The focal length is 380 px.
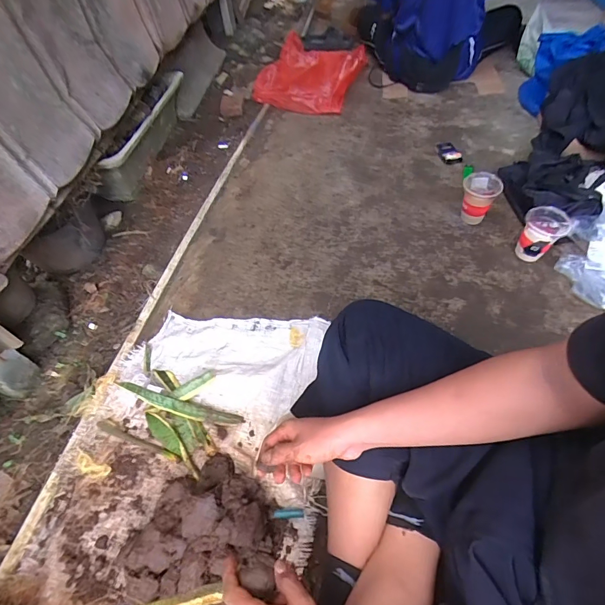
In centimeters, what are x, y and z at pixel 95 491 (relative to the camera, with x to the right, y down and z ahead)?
(-37.4, 34.1, 69.4)

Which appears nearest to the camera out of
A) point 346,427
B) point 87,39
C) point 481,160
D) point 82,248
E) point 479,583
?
point 479,583

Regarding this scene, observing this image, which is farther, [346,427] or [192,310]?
[192,310]

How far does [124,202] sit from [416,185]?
2.933 ft

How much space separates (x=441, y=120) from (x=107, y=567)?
5.416 feet

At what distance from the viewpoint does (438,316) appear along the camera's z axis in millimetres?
882

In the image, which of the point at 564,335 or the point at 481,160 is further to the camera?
the point at 481,160

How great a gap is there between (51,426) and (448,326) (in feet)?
2.838

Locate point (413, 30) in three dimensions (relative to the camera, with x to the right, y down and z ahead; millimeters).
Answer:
(428, -1048, 1478)

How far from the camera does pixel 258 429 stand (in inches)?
29.05

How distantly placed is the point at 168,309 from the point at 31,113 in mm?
459

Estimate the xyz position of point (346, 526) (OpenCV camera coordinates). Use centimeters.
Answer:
(6.1, 30.9, 52.9)

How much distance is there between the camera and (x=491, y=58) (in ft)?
5.840

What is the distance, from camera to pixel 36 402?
2.649 feet

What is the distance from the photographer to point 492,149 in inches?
52.91

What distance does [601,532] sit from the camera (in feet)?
0.970

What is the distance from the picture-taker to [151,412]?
0.772m

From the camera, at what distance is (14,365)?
0.781 meters

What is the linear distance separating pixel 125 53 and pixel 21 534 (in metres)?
1.010

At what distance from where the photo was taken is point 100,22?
83.0 cm

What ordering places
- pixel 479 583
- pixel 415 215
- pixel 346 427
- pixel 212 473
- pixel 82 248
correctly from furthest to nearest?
pixel 415 215, pixel 82 248, pixel 212 473, pixel 346 427, pixel 479 583

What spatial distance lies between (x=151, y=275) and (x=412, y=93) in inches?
49.83

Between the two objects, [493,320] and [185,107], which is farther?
[185,107]
